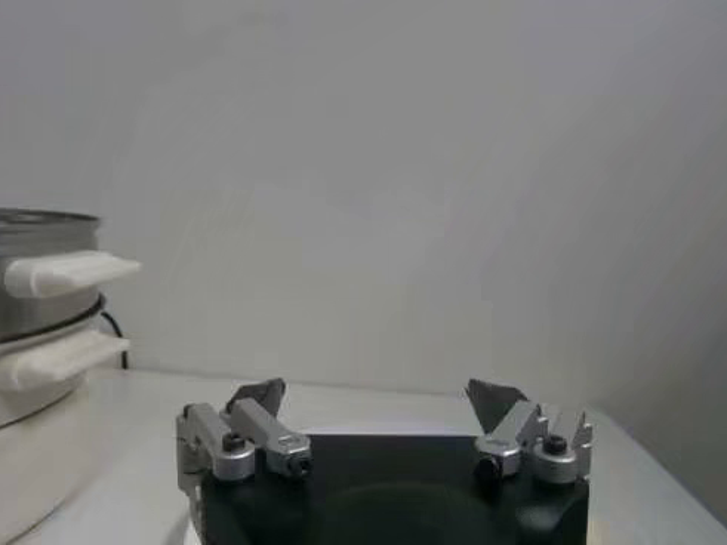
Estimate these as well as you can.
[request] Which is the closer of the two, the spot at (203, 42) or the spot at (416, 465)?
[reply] the spot at (416, 465)
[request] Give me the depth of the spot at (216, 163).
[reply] 623 millimetres
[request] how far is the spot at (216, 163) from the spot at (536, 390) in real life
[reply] 510 millimetres
